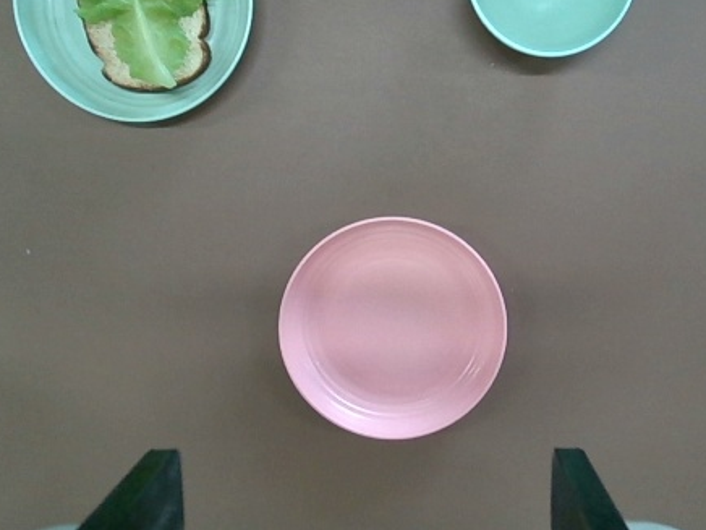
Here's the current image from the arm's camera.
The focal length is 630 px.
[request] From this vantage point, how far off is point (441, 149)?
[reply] about 537 mm
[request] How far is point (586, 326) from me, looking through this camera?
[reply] about 553 mm
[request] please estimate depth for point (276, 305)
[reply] about 576 mm
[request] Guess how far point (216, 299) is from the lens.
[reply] about 579 mm
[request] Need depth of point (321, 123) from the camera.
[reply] about 543 mm
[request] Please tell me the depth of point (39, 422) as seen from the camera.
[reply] about 614 mm
